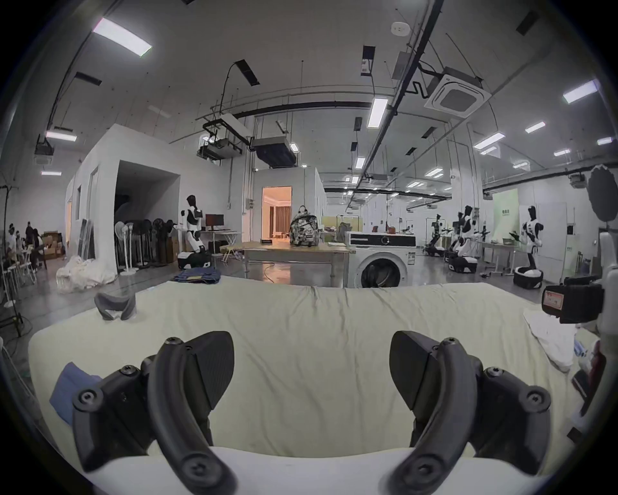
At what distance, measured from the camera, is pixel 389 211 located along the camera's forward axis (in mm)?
7115

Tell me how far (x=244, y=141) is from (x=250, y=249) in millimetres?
5288

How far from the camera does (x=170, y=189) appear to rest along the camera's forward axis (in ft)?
12.944

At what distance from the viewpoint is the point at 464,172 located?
181.29 inches

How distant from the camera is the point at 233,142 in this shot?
5.255 metres

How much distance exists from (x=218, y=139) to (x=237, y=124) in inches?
62.01

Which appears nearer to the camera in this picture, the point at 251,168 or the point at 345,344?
the point at 345,344

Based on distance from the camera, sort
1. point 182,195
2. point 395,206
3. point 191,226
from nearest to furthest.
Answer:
point 191,226
point 182,195
point 395,206

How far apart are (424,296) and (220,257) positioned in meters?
5.261

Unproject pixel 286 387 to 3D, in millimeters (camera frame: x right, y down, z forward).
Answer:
(-46, 281, 298)

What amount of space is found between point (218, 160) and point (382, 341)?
23.513ft

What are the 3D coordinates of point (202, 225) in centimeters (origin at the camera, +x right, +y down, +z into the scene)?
(-326.7, -69.1, 501.6)

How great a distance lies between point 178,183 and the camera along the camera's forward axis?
12.786 feet

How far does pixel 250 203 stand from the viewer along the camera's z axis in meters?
6.339

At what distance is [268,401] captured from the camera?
258mm

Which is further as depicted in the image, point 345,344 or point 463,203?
point 463,203

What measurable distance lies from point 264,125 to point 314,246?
22.754 feet

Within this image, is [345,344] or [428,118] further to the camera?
[428,118]

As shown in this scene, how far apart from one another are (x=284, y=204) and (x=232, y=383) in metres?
6.742

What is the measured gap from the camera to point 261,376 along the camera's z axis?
32.1cm

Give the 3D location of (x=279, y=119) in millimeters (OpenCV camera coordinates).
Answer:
(-1137, -4871, 5790)

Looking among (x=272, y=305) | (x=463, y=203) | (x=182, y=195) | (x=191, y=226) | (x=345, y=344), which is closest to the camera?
(x=345, y=344)

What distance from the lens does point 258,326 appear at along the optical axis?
0.530 meters
